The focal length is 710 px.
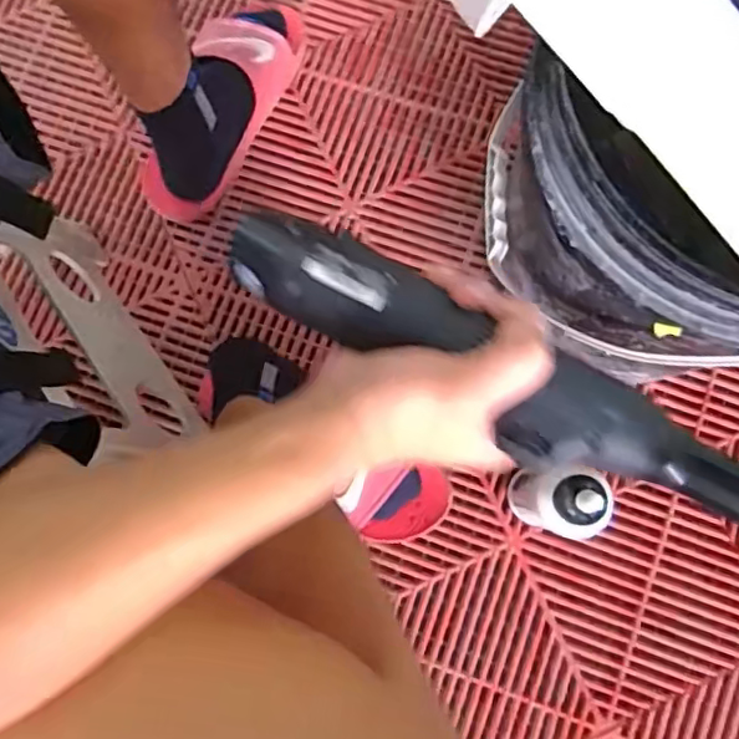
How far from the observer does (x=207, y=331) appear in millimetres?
765

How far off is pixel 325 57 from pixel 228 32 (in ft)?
0.38

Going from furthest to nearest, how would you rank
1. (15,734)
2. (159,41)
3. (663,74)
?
1. (159,41)
2. (663,74)
3. (15,734)

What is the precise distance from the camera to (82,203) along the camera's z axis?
31.79 inches

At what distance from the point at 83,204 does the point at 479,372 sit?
654 millimetres

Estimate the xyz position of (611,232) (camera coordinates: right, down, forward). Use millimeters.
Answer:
(140, -80, 411)

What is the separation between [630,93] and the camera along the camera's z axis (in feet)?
1.13

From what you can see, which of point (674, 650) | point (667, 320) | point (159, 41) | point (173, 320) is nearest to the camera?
point (667, 320)

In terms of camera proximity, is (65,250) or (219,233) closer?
(65,250)

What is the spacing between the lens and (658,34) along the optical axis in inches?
12.87

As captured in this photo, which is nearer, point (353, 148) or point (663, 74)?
point (663, 74)

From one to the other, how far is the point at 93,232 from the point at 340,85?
0.33 meters

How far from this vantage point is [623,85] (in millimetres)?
344

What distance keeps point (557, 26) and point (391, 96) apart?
487 mm

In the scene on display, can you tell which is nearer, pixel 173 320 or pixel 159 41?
pixel 159 41

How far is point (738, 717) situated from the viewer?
2.235 feet

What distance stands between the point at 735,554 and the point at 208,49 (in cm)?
74.5

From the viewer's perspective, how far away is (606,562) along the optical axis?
2.335ft

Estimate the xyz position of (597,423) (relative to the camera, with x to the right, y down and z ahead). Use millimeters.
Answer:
(101, 24, 315)

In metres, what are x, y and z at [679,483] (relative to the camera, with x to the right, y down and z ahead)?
(0.139, 0.051, 0.318)

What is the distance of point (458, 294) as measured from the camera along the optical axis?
1.125ft

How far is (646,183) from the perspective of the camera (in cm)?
36.4

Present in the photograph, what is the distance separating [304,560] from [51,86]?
0.70m
